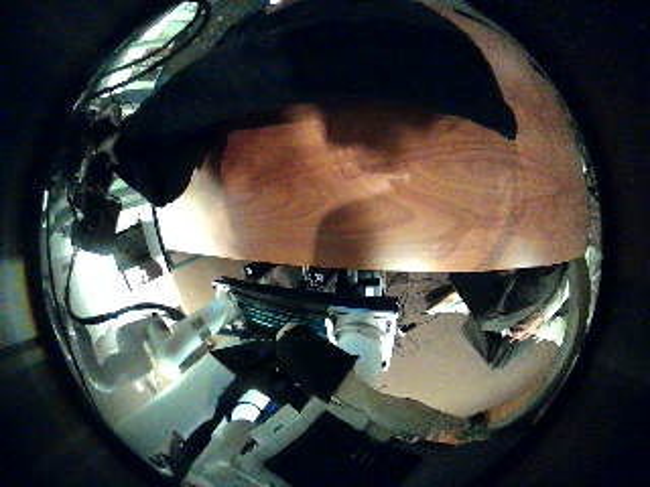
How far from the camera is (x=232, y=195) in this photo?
0.794 ft

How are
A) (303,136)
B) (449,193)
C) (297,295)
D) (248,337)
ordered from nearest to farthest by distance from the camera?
(449,193), (303,136), (297,295), (248,337)

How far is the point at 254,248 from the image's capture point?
0.829ft

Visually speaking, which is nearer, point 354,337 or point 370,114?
point 370,114

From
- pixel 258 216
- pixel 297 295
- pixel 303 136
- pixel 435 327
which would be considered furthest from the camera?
pixel 435 327

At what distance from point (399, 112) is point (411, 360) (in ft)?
5.800

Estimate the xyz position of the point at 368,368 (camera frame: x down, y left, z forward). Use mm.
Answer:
(211, -80, 196)

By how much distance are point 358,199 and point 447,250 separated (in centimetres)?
11.1

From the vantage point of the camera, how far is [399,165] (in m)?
0.130

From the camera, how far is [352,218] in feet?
0.550

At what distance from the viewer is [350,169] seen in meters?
0.153

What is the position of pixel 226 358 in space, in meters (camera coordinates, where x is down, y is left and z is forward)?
(0.366, 0.286, 0.347)

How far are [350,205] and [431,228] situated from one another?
0.089 meters

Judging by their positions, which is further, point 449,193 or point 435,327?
point 435,327

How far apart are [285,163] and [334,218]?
0.095m

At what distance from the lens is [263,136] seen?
0.604ft

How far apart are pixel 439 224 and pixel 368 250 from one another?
82 millimetres

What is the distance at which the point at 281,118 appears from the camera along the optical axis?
0.543ft

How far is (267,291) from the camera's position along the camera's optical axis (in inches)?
15.06

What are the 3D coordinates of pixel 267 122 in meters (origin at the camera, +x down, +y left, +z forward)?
(-0.163, 0.073, 0.175)

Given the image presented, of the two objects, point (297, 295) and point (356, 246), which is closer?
point (356, 246)

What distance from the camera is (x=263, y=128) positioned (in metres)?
0.181

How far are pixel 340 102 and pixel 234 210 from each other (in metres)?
0.232
